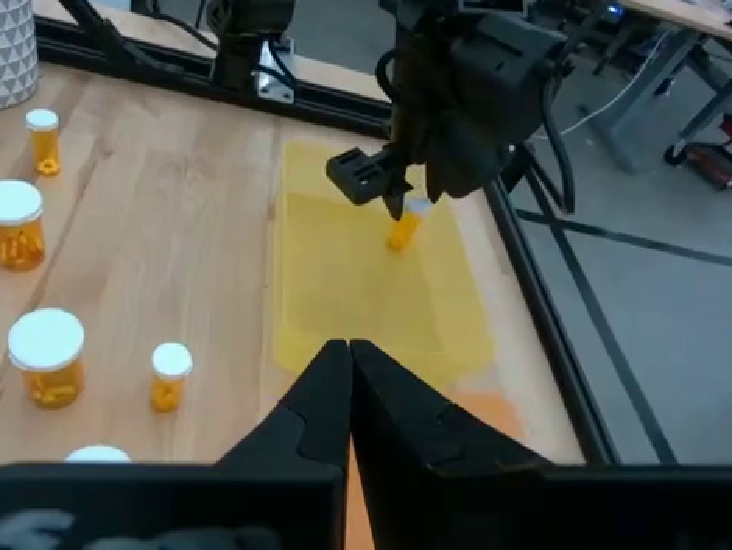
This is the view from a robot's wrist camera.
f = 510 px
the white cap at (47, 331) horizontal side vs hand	Left
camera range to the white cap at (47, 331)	32.6 centimeters
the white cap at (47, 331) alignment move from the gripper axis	17.2 centimeters left, 9.4 centimeters down
